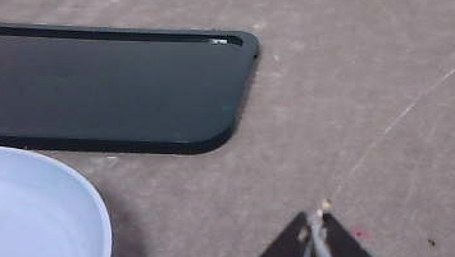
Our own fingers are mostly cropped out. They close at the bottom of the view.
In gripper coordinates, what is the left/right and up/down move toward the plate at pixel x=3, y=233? 6.4 inches left; 3.7 inches down
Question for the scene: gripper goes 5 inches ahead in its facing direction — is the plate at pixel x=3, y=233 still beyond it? yes
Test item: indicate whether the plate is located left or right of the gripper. left
